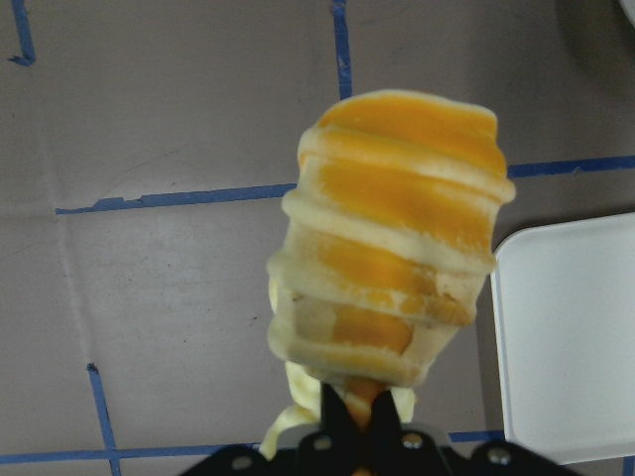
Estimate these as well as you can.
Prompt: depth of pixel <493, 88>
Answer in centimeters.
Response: 34.9

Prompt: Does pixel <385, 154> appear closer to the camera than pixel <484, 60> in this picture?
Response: yes

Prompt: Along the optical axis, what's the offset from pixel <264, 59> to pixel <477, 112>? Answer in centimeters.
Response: -21.6

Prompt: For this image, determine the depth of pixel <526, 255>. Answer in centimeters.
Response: 37.7

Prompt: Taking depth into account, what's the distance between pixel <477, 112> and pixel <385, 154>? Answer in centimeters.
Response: 3.2

